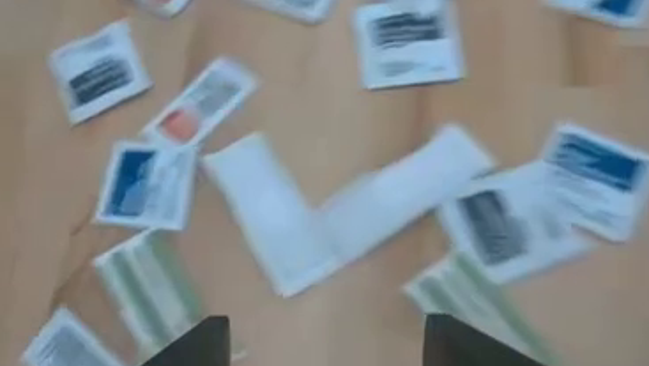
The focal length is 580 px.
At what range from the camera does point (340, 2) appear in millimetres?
346

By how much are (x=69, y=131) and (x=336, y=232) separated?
16.6 centimetres

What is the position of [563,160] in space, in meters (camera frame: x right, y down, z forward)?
(0.117, -0.010, 0.295)

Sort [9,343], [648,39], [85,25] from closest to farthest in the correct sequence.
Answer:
[9,343] < [648,39] < [85,25]

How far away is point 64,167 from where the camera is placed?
1.025ft

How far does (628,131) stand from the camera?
0.299 metres

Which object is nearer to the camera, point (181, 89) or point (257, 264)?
point (257, 264)

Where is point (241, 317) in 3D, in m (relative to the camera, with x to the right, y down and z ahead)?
(-0.040, 0.065, 0.270)

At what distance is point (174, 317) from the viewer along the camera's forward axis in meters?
0.272

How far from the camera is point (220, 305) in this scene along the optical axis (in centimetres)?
27.3

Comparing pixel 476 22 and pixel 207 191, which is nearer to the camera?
pixel 207 191

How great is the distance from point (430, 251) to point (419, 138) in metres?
0.062

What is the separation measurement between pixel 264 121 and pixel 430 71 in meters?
0.093

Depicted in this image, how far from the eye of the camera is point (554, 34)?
1.070ft

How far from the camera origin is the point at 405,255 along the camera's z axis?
27.9 cm

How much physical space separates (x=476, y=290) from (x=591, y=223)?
6.4 centimetres

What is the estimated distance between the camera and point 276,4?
348 millimetres

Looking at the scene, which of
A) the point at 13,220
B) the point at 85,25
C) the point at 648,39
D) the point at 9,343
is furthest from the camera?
the point at 85,25

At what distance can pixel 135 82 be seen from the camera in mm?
331

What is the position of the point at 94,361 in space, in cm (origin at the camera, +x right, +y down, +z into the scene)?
(-11.3, 8.7, 26.5)

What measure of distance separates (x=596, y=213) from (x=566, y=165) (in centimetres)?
2.7

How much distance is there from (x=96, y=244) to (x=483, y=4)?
0.821ft

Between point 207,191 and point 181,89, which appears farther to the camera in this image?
point 181,89
